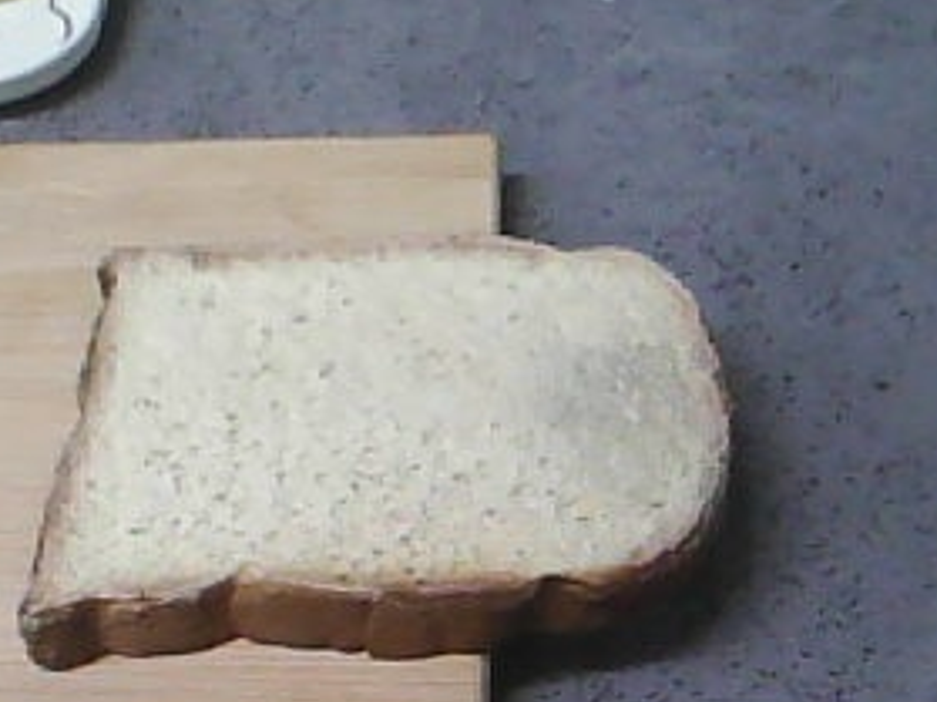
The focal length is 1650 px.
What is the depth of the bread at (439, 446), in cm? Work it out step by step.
Physical size ~ 13.5 cm
Edges: (60, 458), (728, 438)
Size in the image = sqrt((728 - 60)**2 + (458 - 438)**2) = 668 px
Distance = focal length * physical size / size in the image = 1650 * 13.5 / 668 = 33.3 cm
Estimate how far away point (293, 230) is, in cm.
41.3
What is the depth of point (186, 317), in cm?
36.8
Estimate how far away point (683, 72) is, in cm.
47.4
